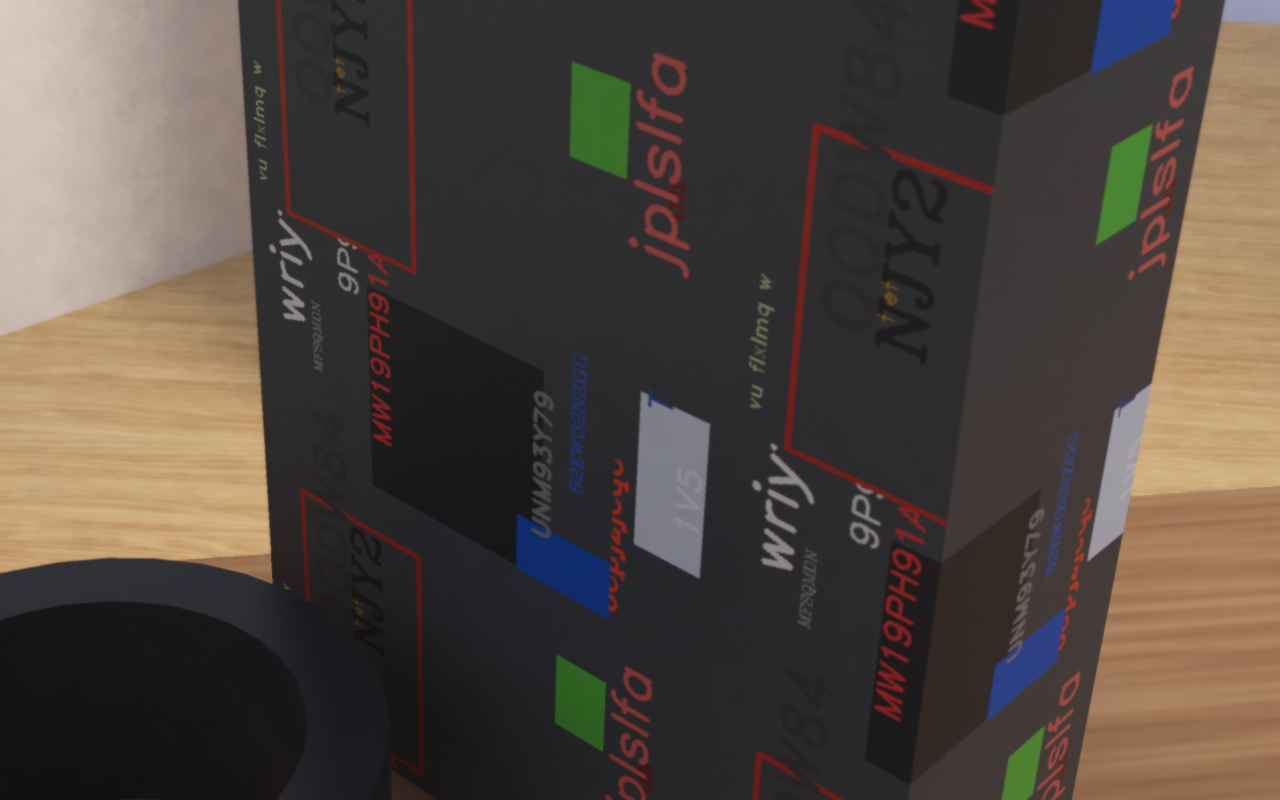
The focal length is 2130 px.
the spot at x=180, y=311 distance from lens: 356.3 cm
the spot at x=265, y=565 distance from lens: 48.5 cm
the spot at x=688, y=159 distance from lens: 30.9 cm
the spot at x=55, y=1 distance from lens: 328.8 cm
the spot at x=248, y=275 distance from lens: 368.1 cm
